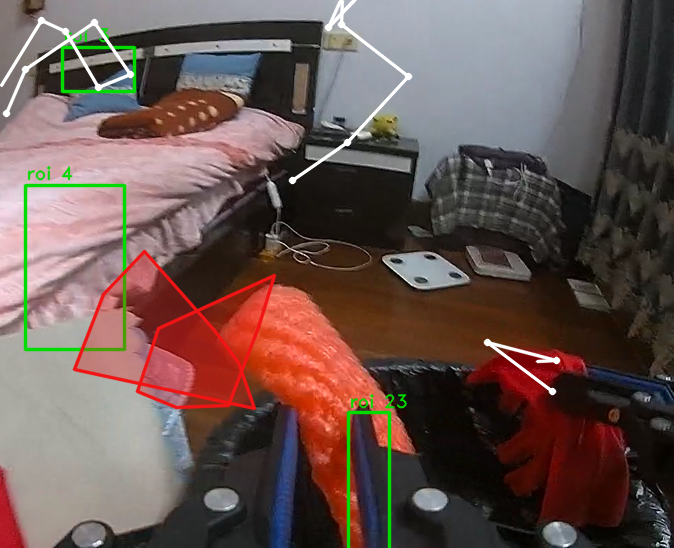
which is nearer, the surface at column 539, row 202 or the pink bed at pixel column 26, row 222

the pink bed at pixel column 26, row 222

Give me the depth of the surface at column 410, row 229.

2.18 metres

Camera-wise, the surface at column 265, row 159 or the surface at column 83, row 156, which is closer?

the surface at column 83, row 156

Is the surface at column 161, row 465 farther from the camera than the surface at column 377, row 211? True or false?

false

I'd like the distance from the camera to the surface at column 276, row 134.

1.83 metres

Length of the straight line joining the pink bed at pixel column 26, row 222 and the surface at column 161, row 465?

0.65 metres

